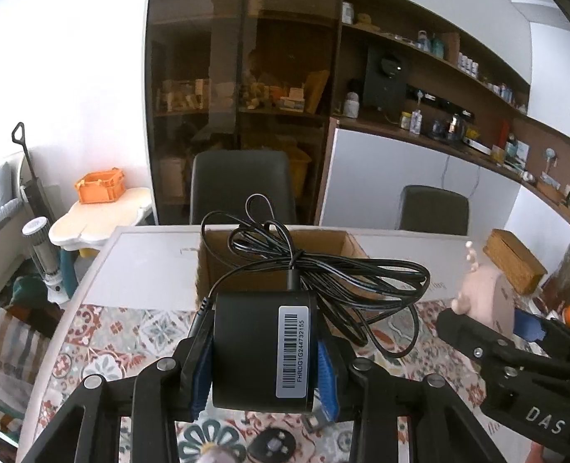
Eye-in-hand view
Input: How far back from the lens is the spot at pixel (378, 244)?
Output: 26.5 in
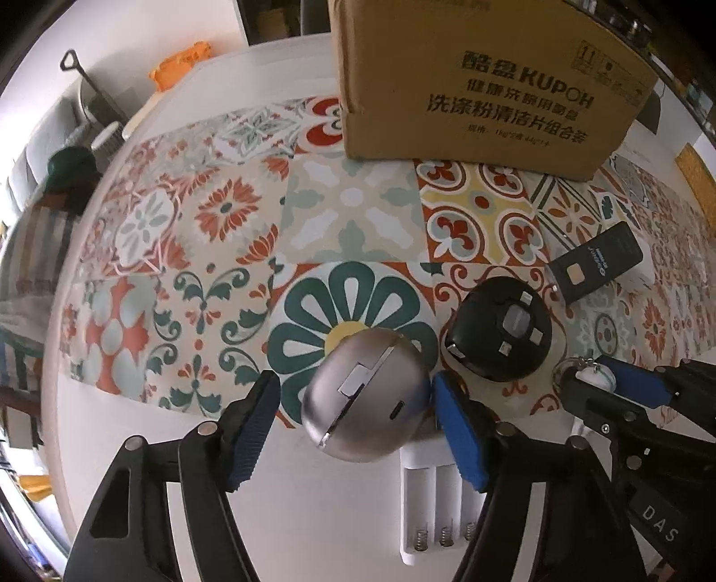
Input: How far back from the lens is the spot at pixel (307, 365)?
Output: 5.5 in
